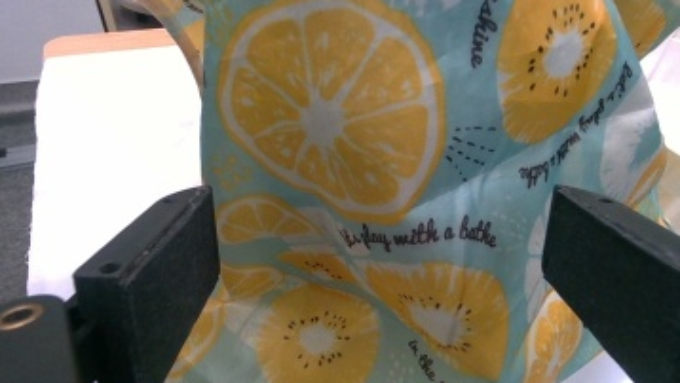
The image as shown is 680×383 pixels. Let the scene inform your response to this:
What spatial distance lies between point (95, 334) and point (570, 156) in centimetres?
10.9

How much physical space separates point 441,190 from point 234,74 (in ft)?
0.181

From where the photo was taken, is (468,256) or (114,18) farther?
(114,18)

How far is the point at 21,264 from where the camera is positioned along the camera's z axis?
0.911 meters

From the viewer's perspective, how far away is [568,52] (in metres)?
0.102

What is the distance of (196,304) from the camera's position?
89 millimetres

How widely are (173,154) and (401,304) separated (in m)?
0.255

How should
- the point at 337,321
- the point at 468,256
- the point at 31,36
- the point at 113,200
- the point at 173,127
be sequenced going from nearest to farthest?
1. the point at 468,256
2. the point at 337,321
3. the point at 113,200
4. the point at 173,127
5. the point at 31,36

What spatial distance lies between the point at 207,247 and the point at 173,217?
15 millimetres

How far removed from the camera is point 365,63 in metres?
0.089

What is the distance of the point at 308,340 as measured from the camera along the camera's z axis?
4.71 inches

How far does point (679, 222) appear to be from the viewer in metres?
0.271

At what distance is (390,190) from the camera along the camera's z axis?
0.323ft

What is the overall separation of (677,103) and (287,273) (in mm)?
541

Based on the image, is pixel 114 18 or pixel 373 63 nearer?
pixel 373 63

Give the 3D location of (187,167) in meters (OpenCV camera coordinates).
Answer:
(-0.114, -0.018, 0.307)

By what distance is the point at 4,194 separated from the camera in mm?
1048

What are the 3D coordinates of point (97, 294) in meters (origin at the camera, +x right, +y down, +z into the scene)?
(-0.037, 0.016, 0.063)

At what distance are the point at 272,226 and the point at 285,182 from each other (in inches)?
0.61

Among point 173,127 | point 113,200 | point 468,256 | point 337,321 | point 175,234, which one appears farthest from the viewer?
point 173,127

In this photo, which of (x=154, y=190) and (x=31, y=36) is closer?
(x=154, y=190)

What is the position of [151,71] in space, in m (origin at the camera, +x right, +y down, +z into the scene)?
(-0.186, -0.119, 0.402)

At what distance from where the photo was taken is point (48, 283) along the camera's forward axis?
0.747ft
